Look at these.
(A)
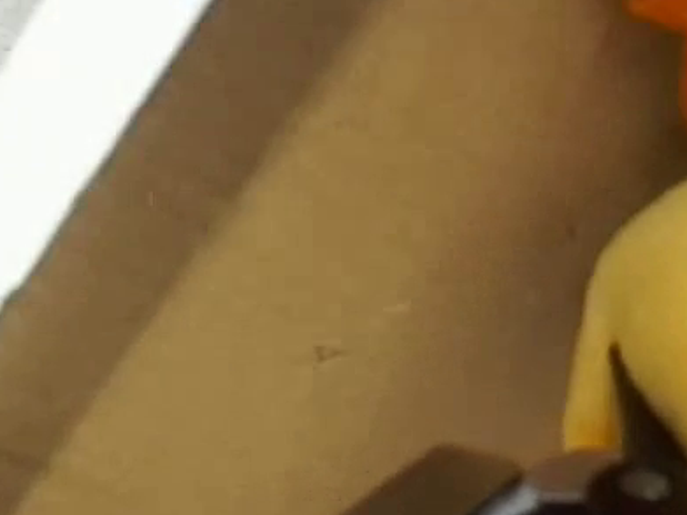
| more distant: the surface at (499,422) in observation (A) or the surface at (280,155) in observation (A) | surface at (499,422) in observation (A) |
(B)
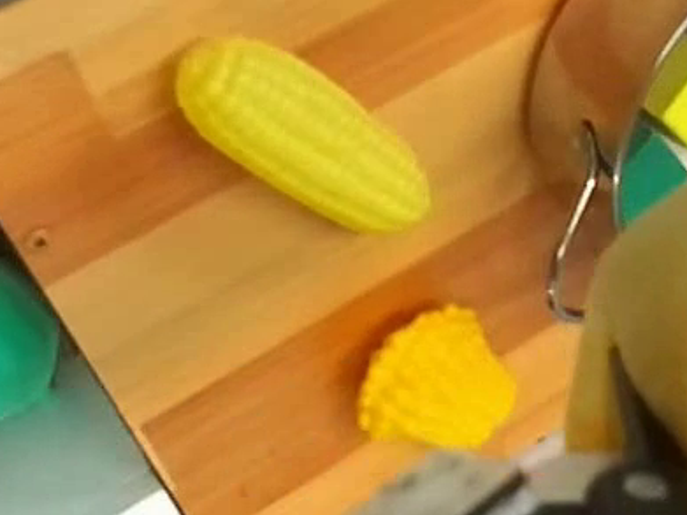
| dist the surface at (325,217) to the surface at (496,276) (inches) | 3.1 |
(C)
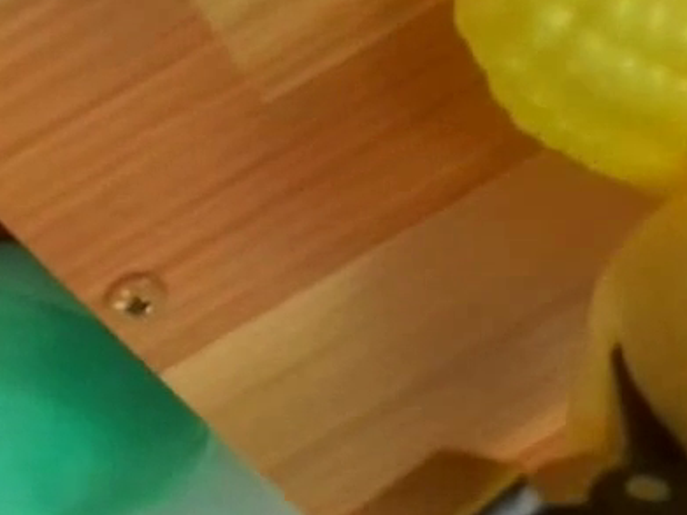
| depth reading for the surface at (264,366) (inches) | 8.2 |
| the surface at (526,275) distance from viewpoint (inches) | 8.2 |
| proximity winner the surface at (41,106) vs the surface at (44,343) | surface at (41,106) |
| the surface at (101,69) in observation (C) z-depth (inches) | 6.8 |
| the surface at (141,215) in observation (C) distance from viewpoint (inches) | 7.4 |
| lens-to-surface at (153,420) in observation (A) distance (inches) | 9.0 |
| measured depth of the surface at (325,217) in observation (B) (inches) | 16.1 |
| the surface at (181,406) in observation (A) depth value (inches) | 9.0 |
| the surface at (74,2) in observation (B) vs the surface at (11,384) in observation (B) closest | surface at (74,2) in observation (B) |
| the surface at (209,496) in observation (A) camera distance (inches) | 9.4 |
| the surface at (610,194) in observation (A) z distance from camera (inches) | 8.6 |
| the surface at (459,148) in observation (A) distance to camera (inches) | 8.3 |
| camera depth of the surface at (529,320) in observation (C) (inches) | 8.4 |
